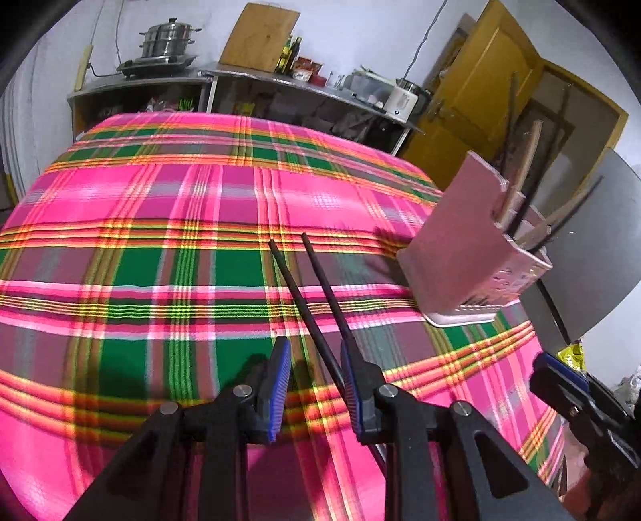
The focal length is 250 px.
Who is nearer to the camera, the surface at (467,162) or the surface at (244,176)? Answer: surface at (467,162)
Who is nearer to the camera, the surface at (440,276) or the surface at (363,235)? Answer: surface at (440,276)
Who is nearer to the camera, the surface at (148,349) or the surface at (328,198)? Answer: surface at (148,349)
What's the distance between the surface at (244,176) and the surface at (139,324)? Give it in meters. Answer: 0.198
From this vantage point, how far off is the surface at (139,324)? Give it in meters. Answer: 0.124
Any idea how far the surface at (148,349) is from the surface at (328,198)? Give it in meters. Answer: 0.240
